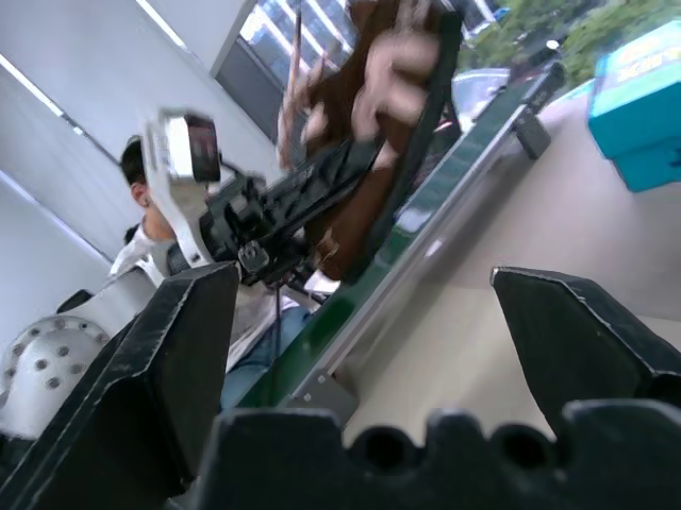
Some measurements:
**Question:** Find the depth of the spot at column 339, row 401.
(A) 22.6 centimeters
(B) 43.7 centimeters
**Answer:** (B) 43.7 centimeters

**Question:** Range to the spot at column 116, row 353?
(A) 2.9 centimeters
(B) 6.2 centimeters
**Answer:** (B) 6.2 centimeters

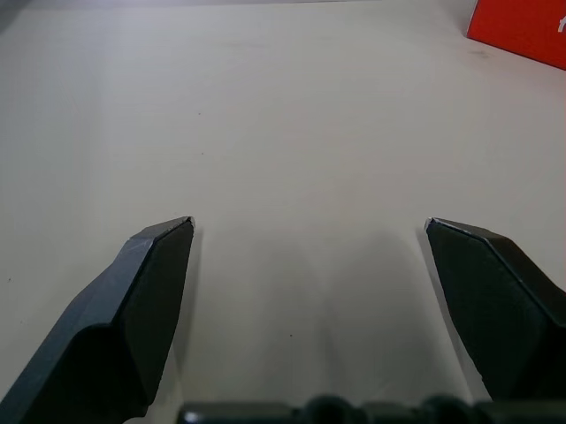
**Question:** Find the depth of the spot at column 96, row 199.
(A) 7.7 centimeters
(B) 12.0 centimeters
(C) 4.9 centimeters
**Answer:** (B) 12.0 centimeters

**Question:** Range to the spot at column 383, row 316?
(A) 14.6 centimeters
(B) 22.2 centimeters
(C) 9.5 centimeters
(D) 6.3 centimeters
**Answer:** (C) 9.5 centimeters

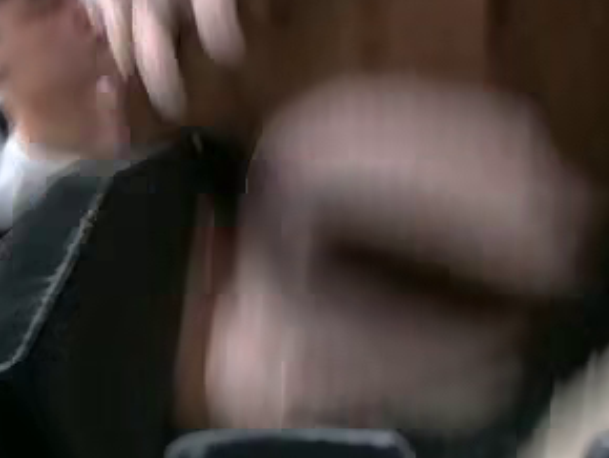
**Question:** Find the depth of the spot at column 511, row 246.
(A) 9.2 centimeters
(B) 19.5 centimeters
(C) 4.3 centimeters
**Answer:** (A) 9.2 centimeters

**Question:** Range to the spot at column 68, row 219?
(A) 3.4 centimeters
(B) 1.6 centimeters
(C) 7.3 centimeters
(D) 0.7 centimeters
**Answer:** (C) 7.3 centimeters

